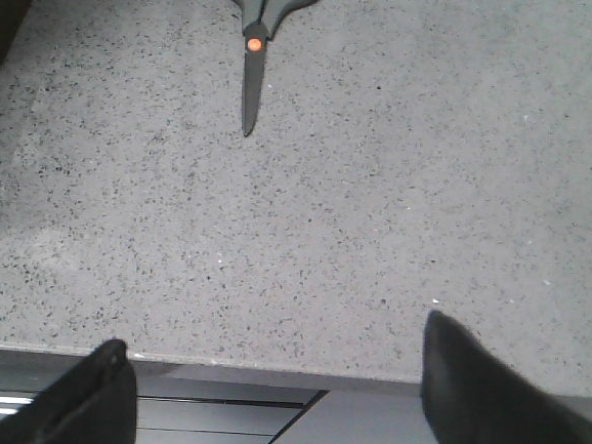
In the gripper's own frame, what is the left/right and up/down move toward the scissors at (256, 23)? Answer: 18 mm to the left, then 86 mm up
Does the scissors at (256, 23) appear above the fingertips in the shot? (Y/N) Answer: Y
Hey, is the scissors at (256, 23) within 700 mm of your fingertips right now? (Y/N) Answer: Y
